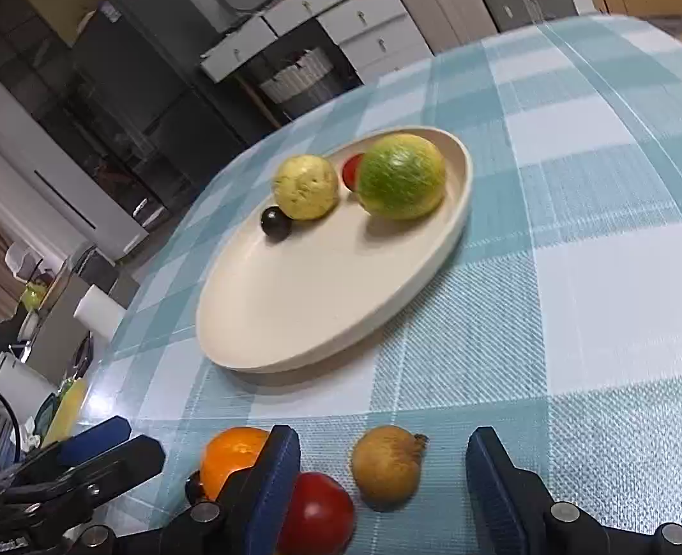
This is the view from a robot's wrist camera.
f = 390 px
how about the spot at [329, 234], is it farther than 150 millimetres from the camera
Yes.
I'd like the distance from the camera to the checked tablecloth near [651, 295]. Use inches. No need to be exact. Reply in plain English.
Looking through the camera, the checked tablecloth near [651, 295] is about 4 inches away.
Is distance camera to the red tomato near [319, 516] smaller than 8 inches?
Yes.
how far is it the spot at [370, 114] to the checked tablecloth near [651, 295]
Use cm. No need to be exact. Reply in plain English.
The spot at [370, 114] and the checked tablecloth near [651, 295] are 36 centimetres apart.
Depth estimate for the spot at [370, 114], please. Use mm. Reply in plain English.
Looking through the camera, the spot at [370, 114] is about 414 millimetres away.
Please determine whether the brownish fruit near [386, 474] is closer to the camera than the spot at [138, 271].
Yes.
